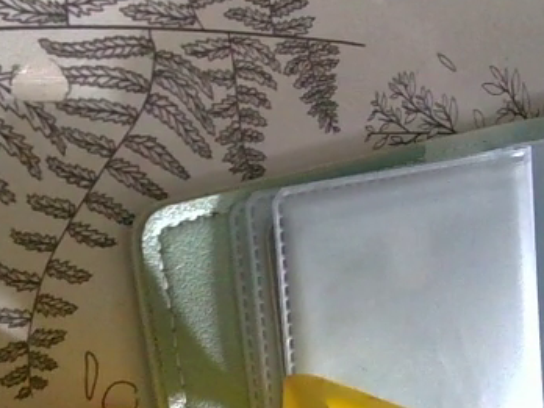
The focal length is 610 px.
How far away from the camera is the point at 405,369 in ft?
0.393

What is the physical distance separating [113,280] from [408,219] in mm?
58

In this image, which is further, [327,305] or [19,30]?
[327,305]

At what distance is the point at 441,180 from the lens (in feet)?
0.399

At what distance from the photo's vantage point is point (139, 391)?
9.1 cm

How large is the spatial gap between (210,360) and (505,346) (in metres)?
0.072

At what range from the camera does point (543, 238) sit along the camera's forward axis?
0.142 meters

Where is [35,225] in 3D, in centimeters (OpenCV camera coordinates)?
(-3.2, 0.3, 7.9)

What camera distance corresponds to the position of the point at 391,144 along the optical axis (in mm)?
115

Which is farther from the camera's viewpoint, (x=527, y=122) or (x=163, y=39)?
(x=527, y=122)

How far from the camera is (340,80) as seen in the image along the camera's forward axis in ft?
0.351

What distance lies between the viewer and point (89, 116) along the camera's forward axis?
3.23 inches

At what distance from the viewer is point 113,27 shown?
0.083 m

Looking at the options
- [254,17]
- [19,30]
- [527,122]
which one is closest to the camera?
[19,30]

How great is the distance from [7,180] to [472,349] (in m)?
0.098

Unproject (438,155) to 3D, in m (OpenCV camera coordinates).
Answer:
(0.032, -0.009, 0.122)

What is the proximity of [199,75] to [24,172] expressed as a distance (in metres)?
0.030

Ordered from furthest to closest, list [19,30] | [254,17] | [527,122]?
1. [527,122]
2. [254,17]
3. [19,30]

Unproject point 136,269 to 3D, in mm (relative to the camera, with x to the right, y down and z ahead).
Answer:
(-20, 10, 88)

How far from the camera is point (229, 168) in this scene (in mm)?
96

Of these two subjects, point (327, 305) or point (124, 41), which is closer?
point (124, 41)

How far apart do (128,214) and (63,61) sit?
0.077ft
